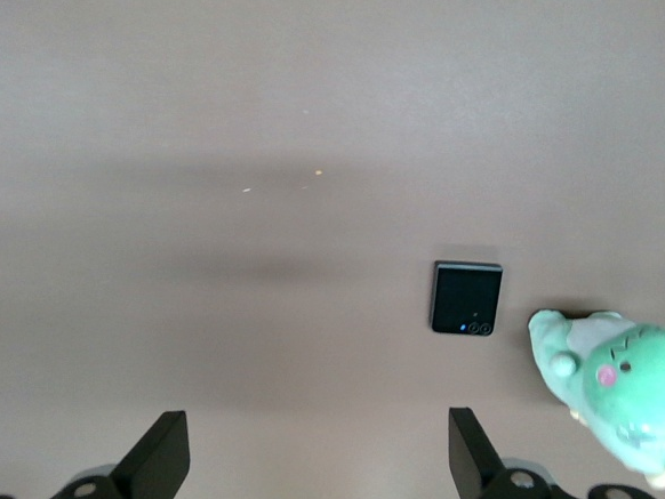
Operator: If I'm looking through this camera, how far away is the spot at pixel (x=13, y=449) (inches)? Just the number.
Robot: 23.8
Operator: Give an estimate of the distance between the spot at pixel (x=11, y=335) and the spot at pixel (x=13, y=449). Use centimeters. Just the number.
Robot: 17.3
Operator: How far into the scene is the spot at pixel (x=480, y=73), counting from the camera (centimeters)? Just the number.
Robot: 43.6
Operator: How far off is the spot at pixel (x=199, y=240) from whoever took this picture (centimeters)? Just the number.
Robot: 50.5
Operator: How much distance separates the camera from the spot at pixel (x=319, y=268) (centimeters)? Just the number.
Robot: 50.3
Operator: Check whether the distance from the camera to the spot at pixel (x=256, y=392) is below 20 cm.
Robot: No
